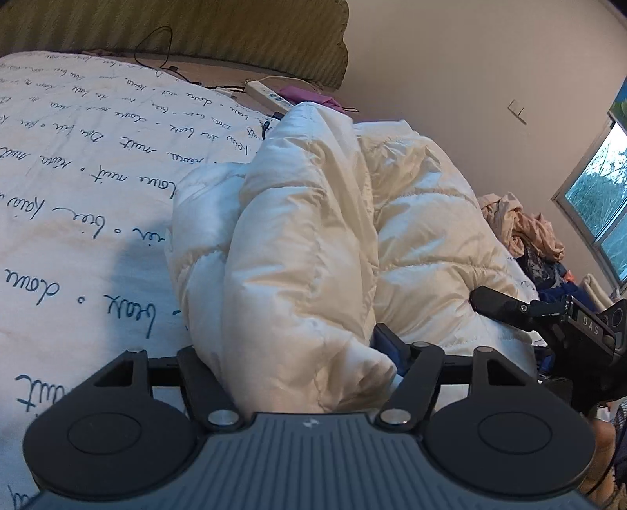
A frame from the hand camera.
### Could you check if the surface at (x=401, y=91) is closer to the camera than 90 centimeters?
no

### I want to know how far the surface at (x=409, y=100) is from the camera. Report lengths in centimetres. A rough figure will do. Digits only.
176

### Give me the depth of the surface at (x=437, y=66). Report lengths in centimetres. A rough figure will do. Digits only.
156

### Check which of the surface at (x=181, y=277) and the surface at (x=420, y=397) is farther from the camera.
surface at (x=181, y=277)

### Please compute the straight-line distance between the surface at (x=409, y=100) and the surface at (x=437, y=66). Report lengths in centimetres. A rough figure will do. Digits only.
34

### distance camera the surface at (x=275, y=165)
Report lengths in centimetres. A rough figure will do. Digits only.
11

